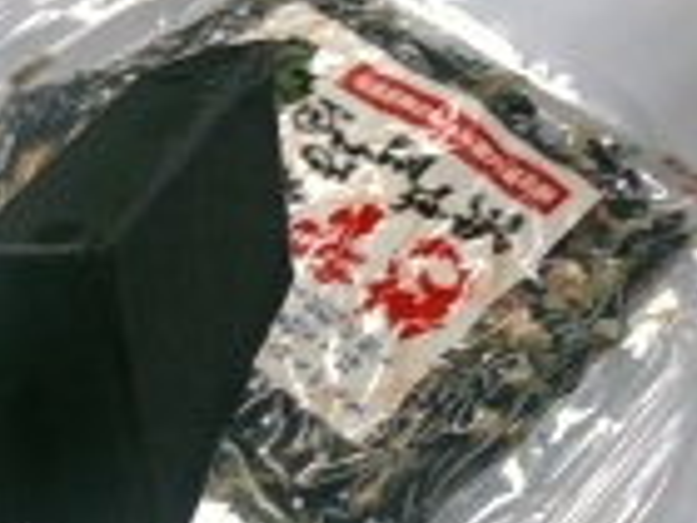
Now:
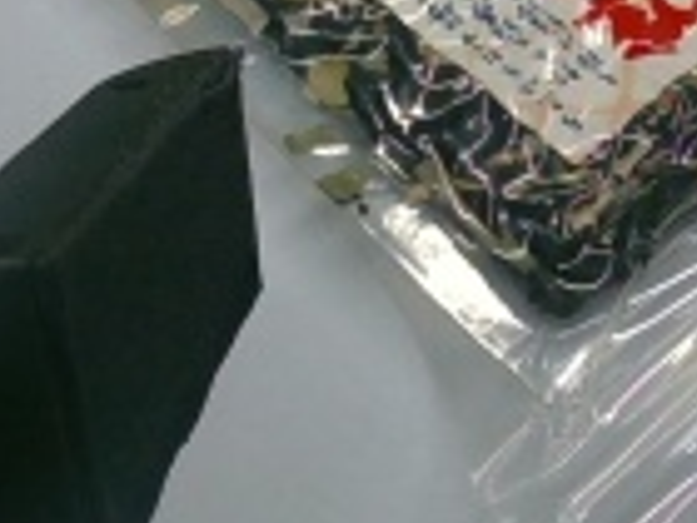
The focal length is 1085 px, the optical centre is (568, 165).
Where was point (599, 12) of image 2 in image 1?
[376, 299]
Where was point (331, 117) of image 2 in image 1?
hidden
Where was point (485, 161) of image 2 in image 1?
[280, 453]
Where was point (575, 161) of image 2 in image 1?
[357, 443]
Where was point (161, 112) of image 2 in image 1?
on the gripper
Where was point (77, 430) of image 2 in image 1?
on the gripper
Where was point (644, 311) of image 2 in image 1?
out of view
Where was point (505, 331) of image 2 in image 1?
out of view
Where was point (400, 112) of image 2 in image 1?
hidden
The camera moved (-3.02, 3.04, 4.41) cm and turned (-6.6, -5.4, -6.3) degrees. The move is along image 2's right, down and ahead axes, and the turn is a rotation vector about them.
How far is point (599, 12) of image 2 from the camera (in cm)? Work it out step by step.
In image 1: (376, 299)
Lens distortion: small
With the camera's turn undone = (376, 299) rotated by (6.6, 5.4, 6.3) degrees = (474, 157)
Shift in y = 157 − 12 = 145 px
Pixels from centre = 157 − 165 = -8 px
Depth = (focal length × move down − pixels from centre × move ahead) ÷ shift = (1085 × 3.04 − (-8) × 4.41) ÷ 145 = (3298.4 − (-35.28)) ÷ 145 = 3333.68 ÷ 145 = 23.0 cm
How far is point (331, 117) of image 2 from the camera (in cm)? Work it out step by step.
In image 1: hidden, so can't triangulate
Estimated depth ≈ 21.1 cm
